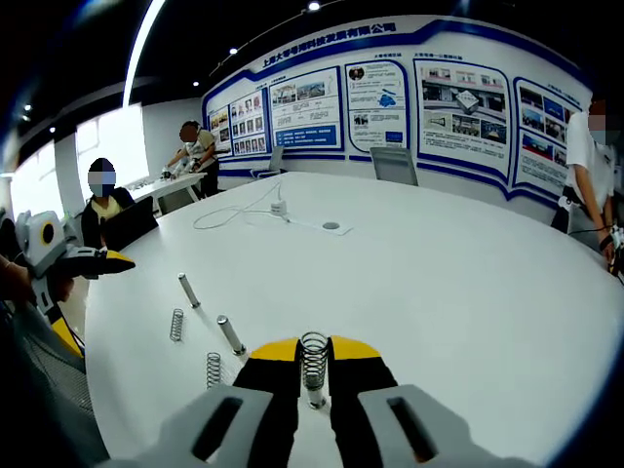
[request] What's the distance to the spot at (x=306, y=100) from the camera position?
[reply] 216.8 cm
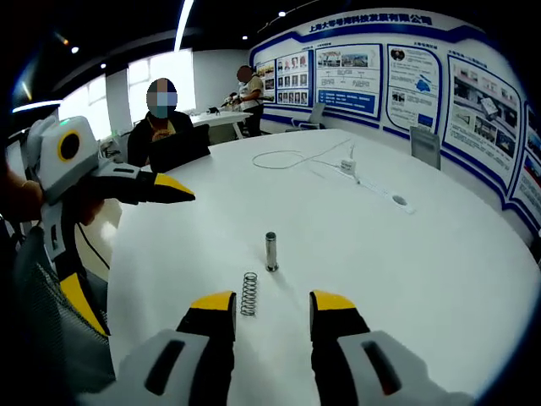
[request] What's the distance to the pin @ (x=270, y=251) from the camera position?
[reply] 19.6 cm
